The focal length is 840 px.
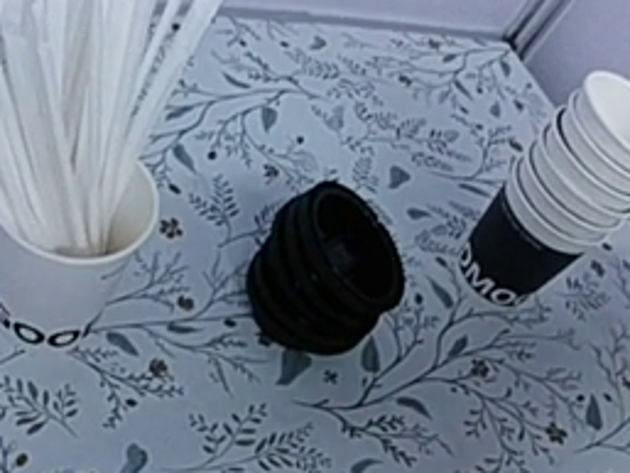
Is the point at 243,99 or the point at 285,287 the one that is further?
the point at 243,99

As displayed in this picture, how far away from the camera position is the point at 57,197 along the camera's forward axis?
39.8 cm

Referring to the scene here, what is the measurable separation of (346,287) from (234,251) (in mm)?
118

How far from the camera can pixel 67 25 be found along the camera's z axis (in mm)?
355

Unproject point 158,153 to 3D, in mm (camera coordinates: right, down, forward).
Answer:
(-114, -61, 601)

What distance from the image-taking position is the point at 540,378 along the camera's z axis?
615 millimetres

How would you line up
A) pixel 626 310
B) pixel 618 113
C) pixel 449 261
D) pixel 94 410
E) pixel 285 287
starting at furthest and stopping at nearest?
1. pixel 626 310
2. pixel 449 261
3. pixel 618 113
4. pixel 285 287
5. pixel 94 410

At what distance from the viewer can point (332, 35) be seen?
0.792 meters

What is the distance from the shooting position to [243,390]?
505mm

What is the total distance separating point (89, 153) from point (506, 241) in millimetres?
315

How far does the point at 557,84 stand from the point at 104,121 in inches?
27.25

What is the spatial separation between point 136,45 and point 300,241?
165 mm

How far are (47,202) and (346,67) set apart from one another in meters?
0.432

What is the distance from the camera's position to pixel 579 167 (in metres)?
0.524

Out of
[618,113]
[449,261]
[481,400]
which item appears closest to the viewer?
[618,113]

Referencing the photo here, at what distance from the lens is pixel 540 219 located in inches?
21.97

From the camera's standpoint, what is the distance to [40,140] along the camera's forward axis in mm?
373

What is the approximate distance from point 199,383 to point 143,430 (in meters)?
0.050

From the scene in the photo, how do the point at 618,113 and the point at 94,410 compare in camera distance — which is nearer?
the point at 94,410

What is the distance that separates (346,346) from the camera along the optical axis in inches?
20.99

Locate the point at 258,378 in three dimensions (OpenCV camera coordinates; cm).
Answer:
(-3.6, 8.8, 51.4)

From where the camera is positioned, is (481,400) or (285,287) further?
(481,400)

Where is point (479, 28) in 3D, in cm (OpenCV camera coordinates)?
(18.6, -24.5, 94.2)
